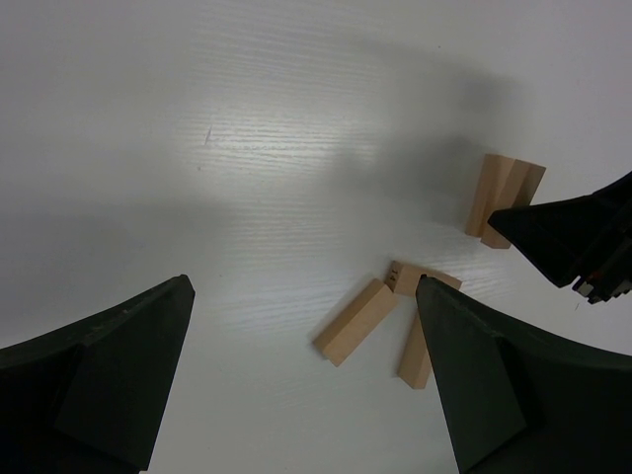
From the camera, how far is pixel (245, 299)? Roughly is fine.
28 cm.
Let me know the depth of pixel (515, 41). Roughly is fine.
33 cm.
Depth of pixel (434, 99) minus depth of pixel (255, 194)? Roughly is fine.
5 cm.
